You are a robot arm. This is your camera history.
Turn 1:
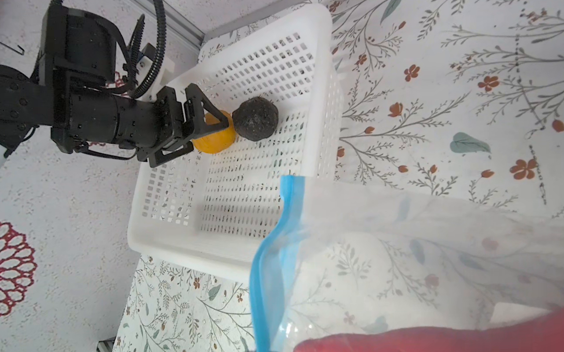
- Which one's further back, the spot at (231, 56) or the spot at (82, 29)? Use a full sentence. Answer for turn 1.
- Of the spot at (231, 56) and the spot at (82, 29), the more distant from the viewpoint is the spot at (231, 56).
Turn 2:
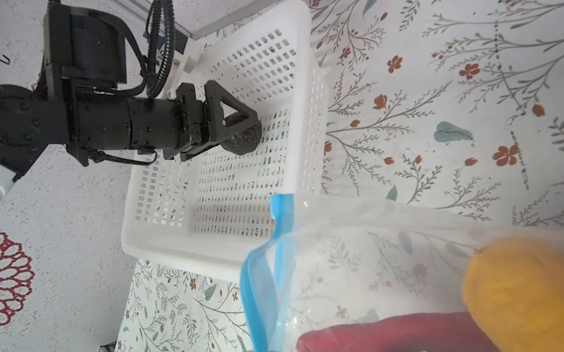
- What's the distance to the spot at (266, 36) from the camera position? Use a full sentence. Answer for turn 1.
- The camera is separated from the spot at (266, 36) by 352 millimeters.
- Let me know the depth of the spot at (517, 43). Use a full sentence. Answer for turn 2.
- The spot at (517, 43) lies at roughly 266 millimeters from the camera.
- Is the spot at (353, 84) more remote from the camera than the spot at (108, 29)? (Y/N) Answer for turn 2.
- Y
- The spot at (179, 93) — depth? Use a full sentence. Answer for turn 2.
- The depth at the spot at (179, 93) is 340 millimeters.
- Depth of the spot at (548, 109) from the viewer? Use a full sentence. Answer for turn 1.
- The camera is separated from the spot at (548, 109) by 252 millimeters.
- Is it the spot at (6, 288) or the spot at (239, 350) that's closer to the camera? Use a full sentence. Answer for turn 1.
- Comparing the spot at (6, 288) with the spot at (239, 350), the nearer to the camera is the spot at (239, 350).
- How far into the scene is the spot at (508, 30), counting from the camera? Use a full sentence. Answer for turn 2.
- Seen from the camera, the spot at (508, 30) lies at a depth of 273 millimeters.
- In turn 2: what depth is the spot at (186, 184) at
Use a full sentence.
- The spot at (186, 184) lies at roughly 533 millimeters from the camera.
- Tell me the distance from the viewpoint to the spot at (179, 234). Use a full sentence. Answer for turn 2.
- The depth at the spot at (179, 234) is 505 millimeters.
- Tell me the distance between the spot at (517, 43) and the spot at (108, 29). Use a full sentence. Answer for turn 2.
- Measured in 3D, the distance from the spot at (517, 43) to the spot at (108, 29) is 357 millimeters.
